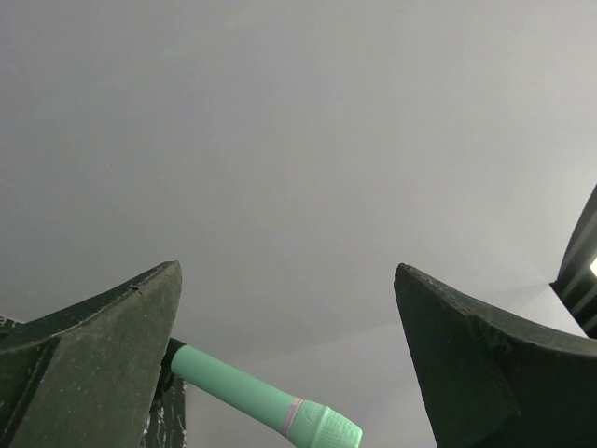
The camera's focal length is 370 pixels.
which is deeper the spot at column 503, row 419 or the spot at column 511, row 85 The more distant is the spot at column 511, row 85.
Okay, the spot at column 223, row 420 versus the spot at column 151, row 95: which one's closer to the camera? The spot at column 151, row 95 is nearer the lens.
Any idea how far the spot at column 503, row 419 is from the spot at column 148, row 41? The distance is about 0.351 m.
What's the straight distance from the spot at column 511, row 181 over to the spot at column 511, row 85? They're about 0.204 m apart.
How far away from the viewer does the spot at column 474, row 380 sit? The spot at column 474, row 380 sits about 0.085 m away.
Of the spot at column 511, row 181 and the spot at column 148, row 41, which is a longer way from the camera? Farther: the spot at column 511, row 181
